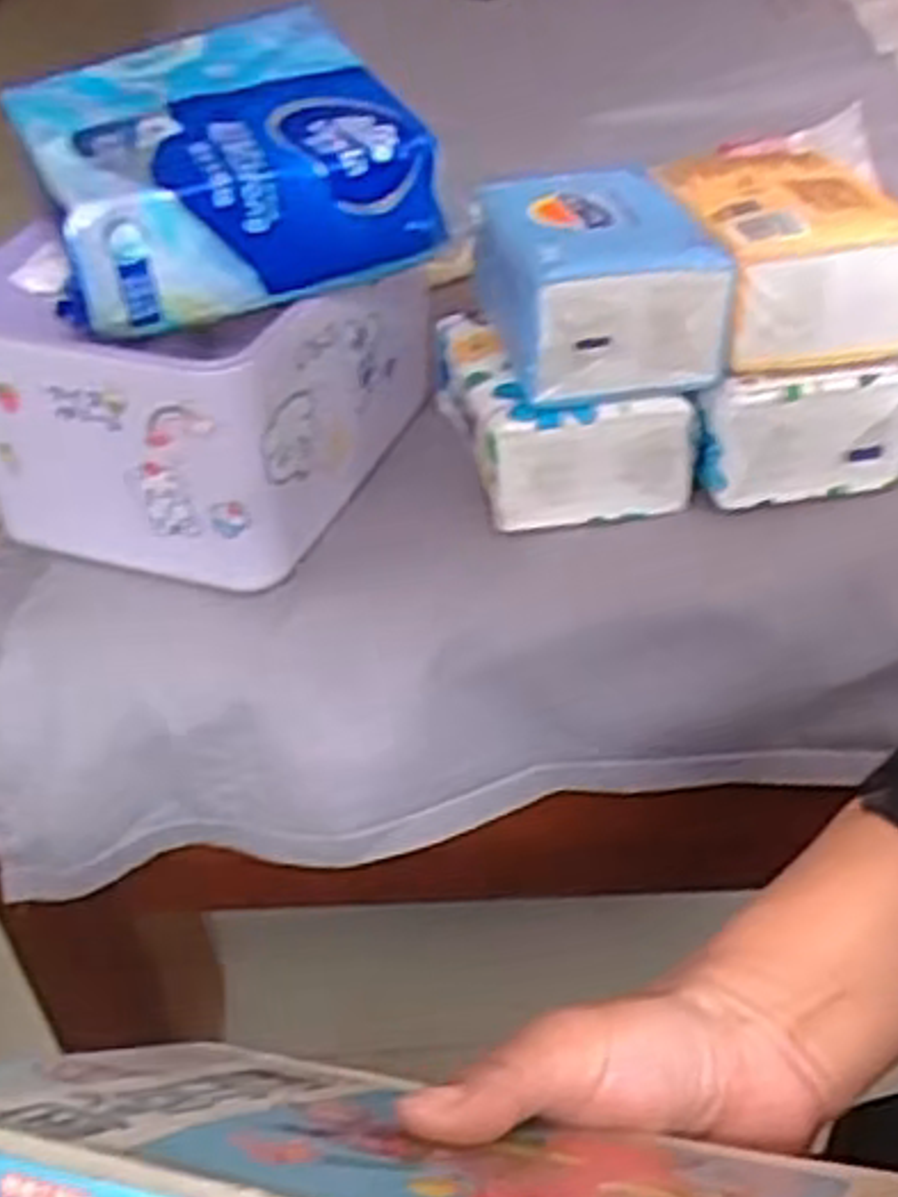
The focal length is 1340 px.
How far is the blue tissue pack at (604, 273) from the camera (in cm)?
60.7
